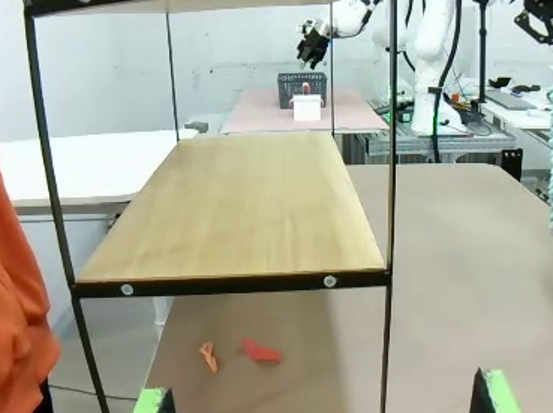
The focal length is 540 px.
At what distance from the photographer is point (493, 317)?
1.798 ft

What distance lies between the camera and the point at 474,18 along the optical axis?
276.2 cm

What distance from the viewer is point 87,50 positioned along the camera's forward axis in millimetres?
2846

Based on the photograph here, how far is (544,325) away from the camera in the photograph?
522 mm

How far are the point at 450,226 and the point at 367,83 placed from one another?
2.263 meters

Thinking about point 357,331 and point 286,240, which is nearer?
point 286,240

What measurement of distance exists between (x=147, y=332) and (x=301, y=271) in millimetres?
1788

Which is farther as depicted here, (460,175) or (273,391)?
(460,175)

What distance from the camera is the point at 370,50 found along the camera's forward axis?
2.868 m

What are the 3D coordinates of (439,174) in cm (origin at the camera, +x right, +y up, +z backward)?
(32.7, 6.8, -105.2)

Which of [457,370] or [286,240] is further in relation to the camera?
[457,370]

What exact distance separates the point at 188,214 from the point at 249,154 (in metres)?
0.179

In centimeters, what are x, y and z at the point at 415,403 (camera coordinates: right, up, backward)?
(11.9, -16.7, -42.9)

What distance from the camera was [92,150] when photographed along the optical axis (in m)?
1.414

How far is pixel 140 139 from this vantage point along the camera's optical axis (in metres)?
1.495

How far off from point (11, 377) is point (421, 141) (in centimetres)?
179.3

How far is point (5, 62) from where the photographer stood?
6.112 feet

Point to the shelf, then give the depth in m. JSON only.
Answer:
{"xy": [236, 208], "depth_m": 0.436}
